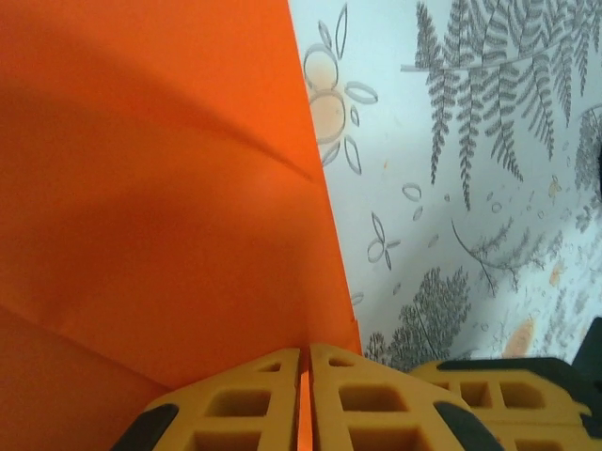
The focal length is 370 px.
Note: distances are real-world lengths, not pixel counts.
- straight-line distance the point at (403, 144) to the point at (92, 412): 4 in.
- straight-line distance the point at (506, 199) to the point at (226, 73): 5 in.
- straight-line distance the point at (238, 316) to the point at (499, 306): 6 in.
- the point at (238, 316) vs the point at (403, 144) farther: The point at (403, 144).
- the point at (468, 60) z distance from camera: 4 in.
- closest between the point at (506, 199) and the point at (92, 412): The point at (92, 412).
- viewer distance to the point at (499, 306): 7 in.
